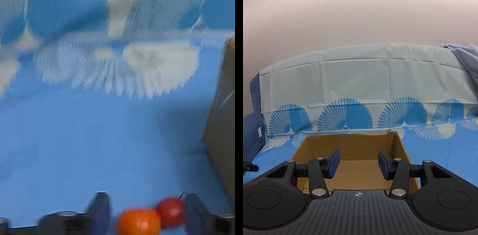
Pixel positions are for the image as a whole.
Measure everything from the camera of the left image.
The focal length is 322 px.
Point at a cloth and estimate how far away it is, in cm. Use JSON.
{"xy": [50, 146], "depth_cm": 34.7}
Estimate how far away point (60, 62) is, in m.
0.473
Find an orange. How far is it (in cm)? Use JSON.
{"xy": [138, 225], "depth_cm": 25.7}
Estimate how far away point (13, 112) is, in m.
0.383
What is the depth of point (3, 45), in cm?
45.1
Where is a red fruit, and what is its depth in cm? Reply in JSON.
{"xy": [171, 212], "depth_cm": 28.1}
